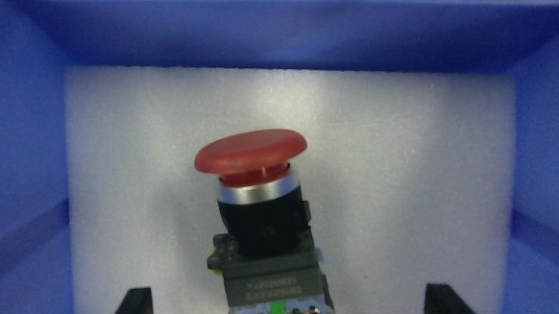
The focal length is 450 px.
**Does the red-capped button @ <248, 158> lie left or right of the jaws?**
left

